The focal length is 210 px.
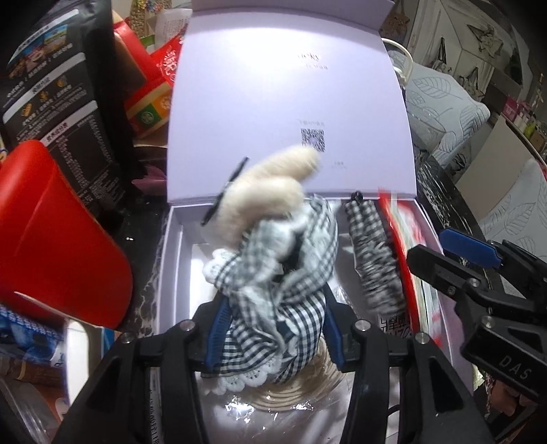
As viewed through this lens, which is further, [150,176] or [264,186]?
[150,176]

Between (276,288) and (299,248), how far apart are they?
21 mm

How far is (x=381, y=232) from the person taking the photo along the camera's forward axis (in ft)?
0.43

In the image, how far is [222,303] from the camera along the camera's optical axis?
3.40 inches

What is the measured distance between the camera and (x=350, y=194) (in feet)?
0.52

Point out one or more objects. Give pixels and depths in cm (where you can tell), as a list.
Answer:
- black-and-white gingham dress [274,273]: 8.6 cm
- packet [407,256]: 11.2 cm
- red canister [51,232]
- open lilac box [171,273]: 12.8 cm

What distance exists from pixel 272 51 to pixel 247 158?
0.11 m

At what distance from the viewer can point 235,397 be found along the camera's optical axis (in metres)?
0.12

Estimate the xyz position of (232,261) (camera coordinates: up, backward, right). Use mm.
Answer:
(-13, -88, -17)

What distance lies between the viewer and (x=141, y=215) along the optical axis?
0.20 m

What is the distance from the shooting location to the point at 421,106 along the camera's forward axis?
1.301 ft

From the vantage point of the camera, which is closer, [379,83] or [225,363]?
[225,363]

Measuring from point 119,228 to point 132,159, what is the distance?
78 millimetres

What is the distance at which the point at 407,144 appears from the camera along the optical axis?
16.2cm

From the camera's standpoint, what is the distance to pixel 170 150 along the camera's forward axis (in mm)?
136

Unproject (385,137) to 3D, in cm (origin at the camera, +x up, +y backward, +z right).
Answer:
(8.6, -15.8, 10.4)

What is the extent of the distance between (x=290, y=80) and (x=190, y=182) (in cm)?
11.7

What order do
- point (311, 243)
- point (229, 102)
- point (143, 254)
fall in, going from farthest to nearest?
point (143, 254), point (229, 102), point (311, 243)
